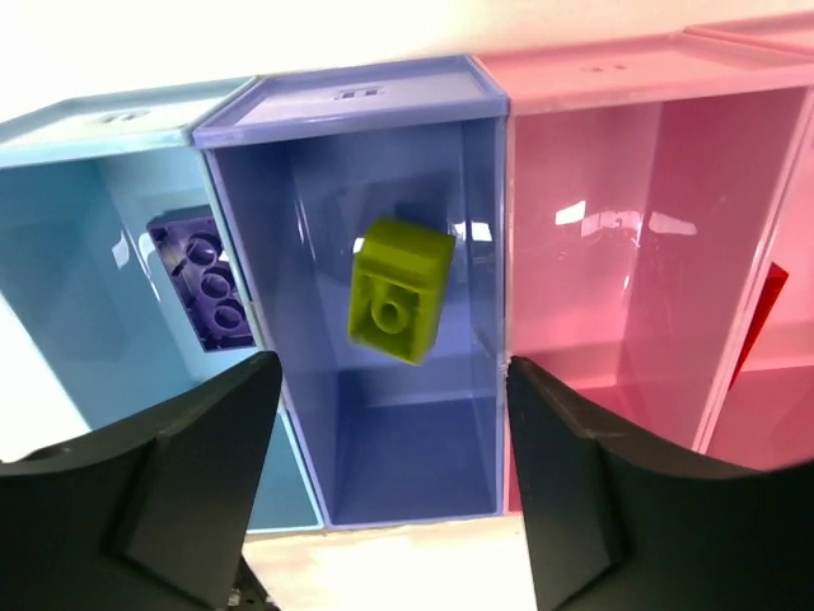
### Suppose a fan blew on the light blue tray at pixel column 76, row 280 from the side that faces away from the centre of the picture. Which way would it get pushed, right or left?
right

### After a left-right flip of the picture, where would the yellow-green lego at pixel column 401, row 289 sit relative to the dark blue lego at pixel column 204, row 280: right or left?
left

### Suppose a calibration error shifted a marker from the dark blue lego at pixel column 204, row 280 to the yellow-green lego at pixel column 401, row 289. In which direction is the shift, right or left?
right

